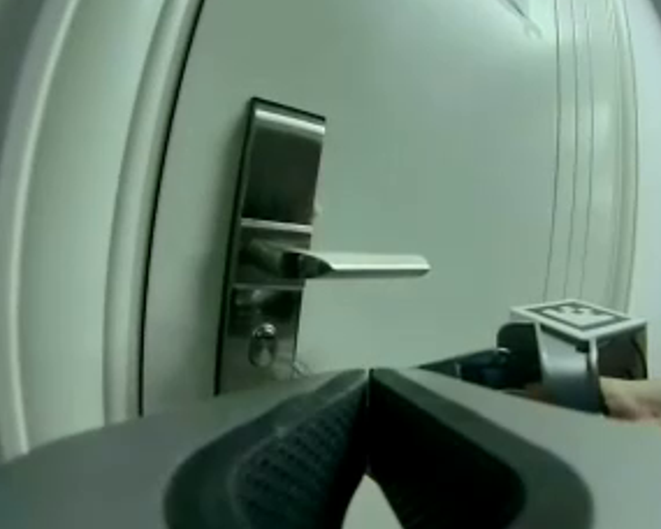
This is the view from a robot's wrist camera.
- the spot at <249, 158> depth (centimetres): 26.1
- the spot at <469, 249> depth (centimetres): 40.1
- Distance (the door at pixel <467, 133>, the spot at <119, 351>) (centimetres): 40.9
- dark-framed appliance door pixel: no dark-framed appliance door visible
